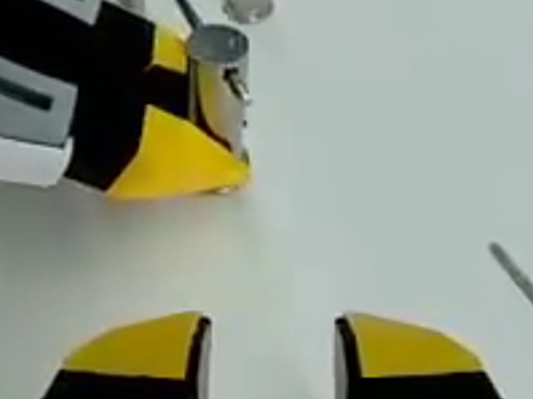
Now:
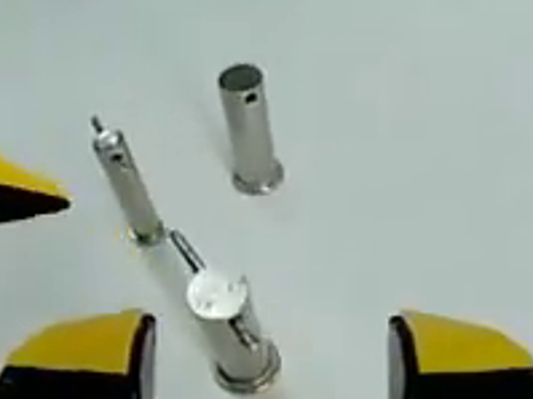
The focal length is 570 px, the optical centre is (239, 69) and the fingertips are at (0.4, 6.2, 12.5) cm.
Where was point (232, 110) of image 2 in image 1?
out of view
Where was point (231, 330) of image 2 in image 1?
[223, 77]
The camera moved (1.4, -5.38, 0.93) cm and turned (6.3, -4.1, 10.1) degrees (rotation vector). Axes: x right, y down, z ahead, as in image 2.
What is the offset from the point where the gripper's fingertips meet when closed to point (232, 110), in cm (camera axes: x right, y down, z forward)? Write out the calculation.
In image 1: out of view, so can't triangulate
Depth by eye ≈ 24.4 cm
Right of the camera = (x - centre x) × depth / focal length = (232 - 239) × 24.4 / 570 = -0.3 cm
Down from the camera = (y - centre y) × depth / focal length = (110 - 69) × 24.4 / 570 = 1.8 cm
Offset = (right, down, depth) - fingertips = (-0.3, 1.8, 24.4) - (0.4, 6.2, 12.5) = (-0.7, -4.4, 11.9) cm
Between the fingers? no
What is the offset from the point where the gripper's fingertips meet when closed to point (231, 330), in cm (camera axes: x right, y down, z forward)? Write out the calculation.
In image 1: (223, 77)
Lens distortion: too large to triangulate
Depth by eye ≈ 16.0 cm
Right of the camera ≈ -0.2 cm
Down from the camera ≈ 7.9 cm
Offset = (right, down, depth) - fingertips = (-0.2, 7.9, 16.0) - (0.4, 6.2, 12.5) = (-0.6, 1.7, 3.5) cm
Between the fingers? no
